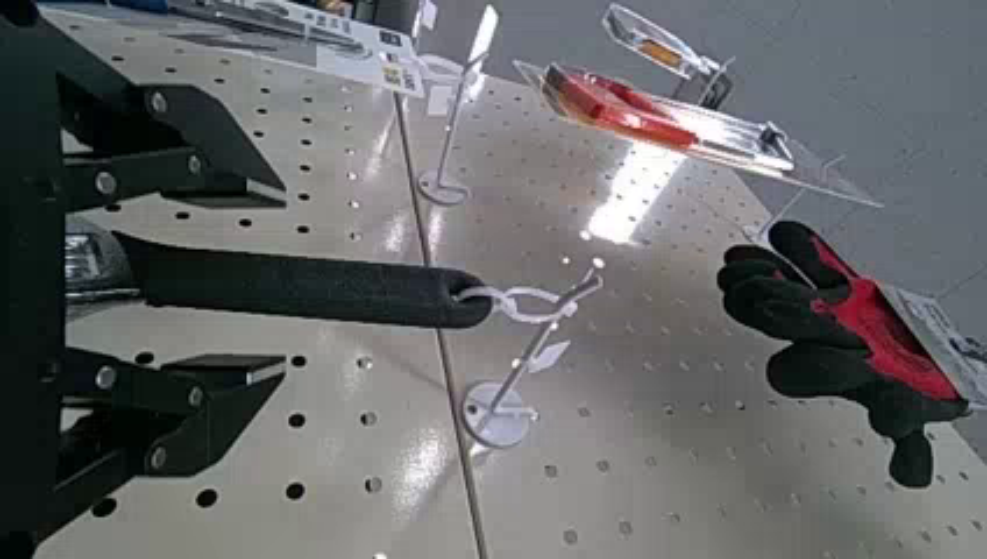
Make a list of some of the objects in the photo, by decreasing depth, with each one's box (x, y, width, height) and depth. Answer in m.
1. white metal pegboard hook: [417, 51, 72, 156]; 0.350 m
2. red tool in packaging: [545, 65, 153, 84]; 0.306 m
3. white metal pegboard hook: [463, 268, 140, 179]; 0.238 m
4. red black glove: [717, 221, 251, 266]; 0.213 m

